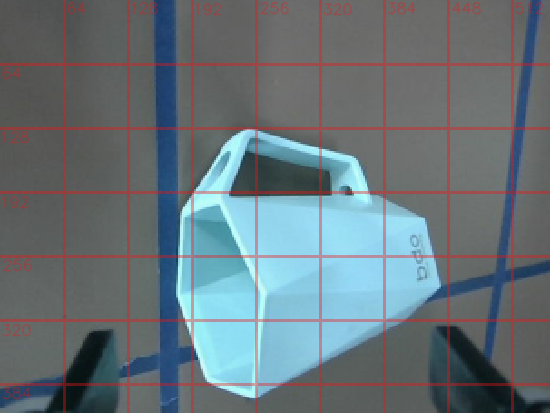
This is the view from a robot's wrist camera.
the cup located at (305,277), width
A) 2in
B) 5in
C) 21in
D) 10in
B

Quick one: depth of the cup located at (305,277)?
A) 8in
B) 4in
A

